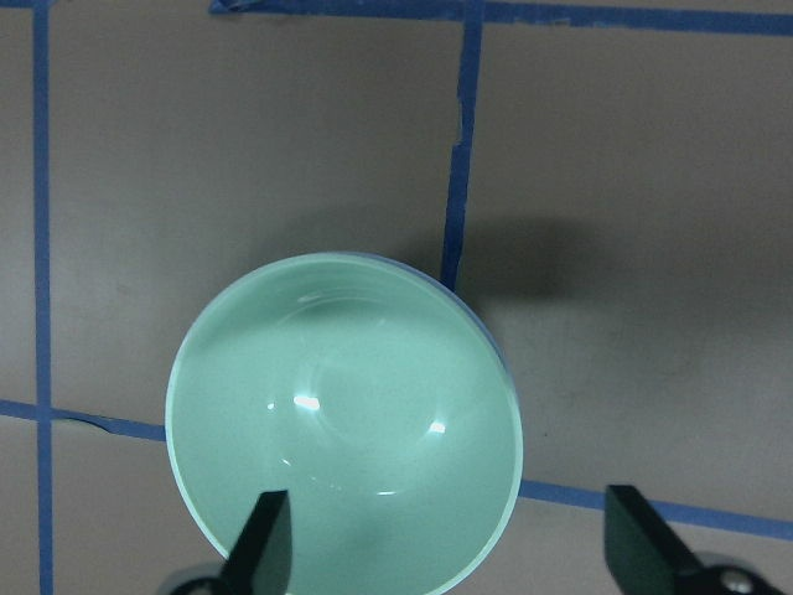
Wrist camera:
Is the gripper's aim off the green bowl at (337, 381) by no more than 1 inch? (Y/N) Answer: N
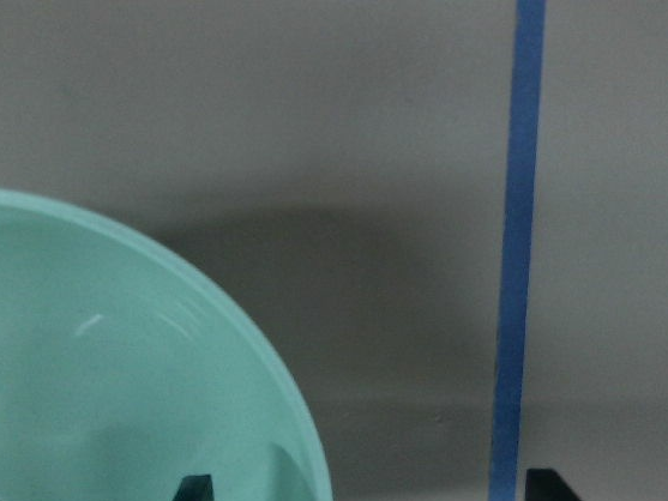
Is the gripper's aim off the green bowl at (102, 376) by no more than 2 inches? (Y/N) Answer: N
